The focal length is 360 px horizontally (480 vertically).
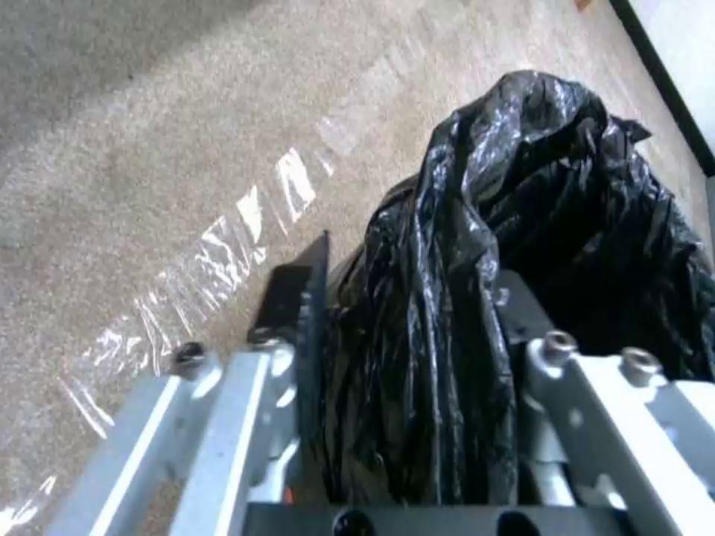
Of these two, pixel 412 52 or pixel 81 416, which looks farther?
pixel 412 52

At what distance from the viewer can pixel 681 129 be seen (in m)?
1.505

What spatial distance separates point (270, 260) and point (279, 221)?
36mm

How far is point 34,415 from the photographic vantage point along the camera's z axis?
0.248m

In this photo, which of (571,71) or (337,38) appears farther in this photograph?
(571,71)

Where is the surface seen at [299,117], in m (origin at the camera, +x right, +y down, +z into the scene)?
(-0.067, -0.135, 0.436)

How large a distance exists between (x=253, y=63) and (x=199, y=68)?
63 mm

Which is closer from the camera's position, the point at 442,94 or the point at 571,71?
the point at 442,94

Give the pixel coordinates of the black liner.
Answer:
(461,284)

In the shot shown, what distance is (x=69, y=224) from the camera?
0.928 ft

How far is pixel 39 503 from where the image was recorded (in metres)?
0.240

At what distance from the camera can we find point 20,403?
24.5cm

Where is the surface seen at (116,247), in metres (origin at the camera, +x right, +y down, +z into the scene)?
(-0.196, -0.013, 0.298)

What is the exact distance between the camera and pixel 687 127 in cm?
148.9

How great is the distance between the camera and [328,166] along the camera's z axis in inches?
17.44

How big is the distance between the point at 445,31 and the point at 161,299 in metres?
0.600

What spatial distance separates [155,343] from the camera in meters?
0.299

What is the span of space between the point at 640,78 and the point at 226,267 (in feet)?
5.425
